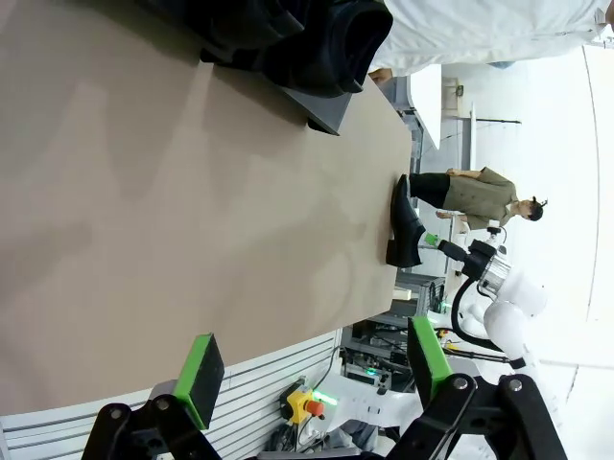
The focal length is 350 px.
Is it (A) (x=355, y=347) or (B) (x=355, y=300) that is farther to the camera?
(A) (x=355, y=347)

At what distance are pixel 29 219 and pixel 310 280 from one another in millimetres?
481

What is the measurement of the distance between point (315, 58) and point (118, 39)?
198 mm

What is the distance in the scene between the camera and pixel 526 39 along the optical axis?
548mm

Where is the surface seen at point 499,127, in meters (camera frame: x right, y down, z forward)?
(2.427, -1.367, 3.813)

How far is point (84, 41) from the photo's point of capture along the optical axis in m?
0.232

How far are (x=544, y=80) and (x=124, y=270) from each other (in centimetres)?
501.0

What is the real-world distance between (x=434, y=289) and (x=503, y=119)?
2.615m

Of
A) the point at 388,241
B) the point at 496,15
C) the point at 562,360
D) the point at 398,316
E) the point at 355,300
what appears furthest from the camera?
the point at 562,360

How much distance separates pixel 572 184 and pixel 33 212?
461.2cm

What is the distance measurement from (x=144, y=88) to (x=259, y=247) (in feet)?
0.892

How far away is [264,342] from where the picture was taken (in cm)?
53.0

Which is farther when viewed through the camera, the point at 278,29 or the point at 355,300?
the point at 355,300

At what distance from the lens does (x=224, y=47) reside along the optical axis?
292 mm

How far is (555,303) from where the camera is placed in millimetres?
3326

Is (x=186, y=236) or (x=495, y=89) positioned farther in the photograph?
(x=495, y=89)

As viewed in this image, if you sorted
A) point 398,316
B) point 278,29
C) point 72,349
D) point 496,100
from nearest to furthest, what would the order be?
point 278,29
point 72,349
point 398,316
point 496,100

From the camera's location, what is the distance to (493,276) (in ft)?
2.421

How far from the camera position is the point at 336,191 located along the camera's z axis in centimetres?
67.9

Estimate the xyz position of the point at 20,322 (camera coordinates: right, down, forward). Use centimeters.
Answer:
(-24.4, 7.4, 21.7)

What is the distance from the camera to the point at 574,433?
2.948m

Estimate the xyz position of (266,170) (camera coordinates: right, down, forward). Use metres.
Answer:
(-0.059, -0.093, 0.486)

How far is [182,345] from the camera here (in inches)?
15.20
